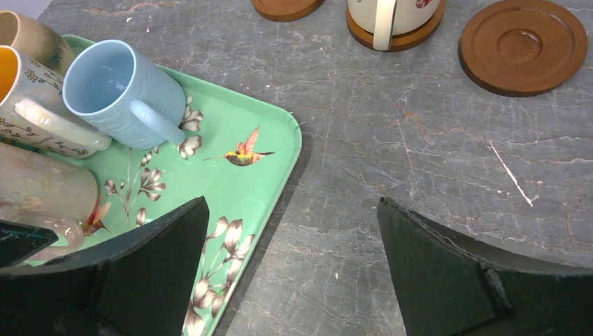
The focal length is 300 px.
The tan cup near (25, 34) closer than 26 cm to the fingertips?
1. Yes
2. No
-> 2
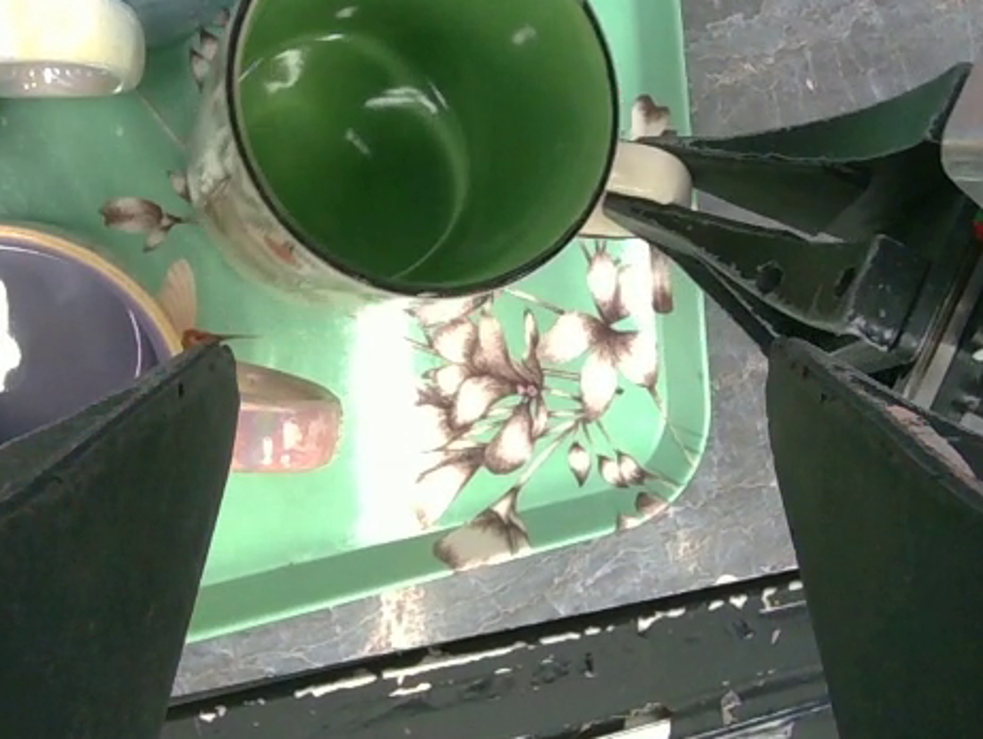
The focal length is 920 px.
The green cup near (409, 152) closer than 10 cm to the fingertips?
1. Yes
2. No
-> 2
